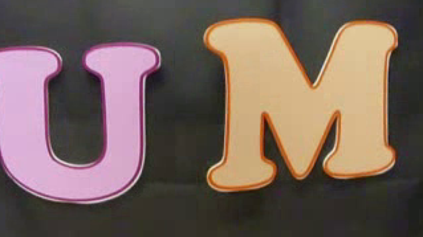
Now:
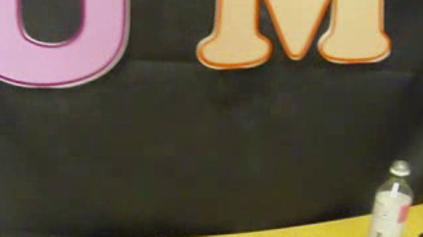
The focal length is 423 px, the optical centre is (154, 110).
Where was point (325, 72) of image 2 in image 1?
[330, 187]
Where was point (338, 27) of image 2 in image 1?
[343, 145]
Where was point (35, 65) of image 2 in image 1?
[62, 183]
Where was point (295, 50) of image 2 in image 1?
[299, 171]
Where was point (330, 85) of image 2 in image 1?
[336, 196]
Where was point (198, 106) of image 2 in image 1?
[210, 219]
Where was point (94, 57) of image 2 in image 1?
[115, 179]
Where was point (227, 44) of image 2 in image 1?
[234, 169]
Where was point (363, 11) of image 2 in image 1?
[368, 127]
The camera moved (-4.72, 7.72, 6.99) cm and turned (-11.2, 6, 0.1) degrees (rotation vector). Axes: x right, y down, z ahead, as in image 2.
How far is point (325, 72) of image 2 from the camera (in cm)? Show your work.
Match in image 1: (330, 187)
Lens distortion: too large to triangulate
Depth ≈ 64.3 cm
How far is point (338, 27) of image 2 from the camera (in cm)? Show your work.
Match in image 1: (343, 145)
Lens distortion: too large to triangulate
Depth ≈ 62.2 cm
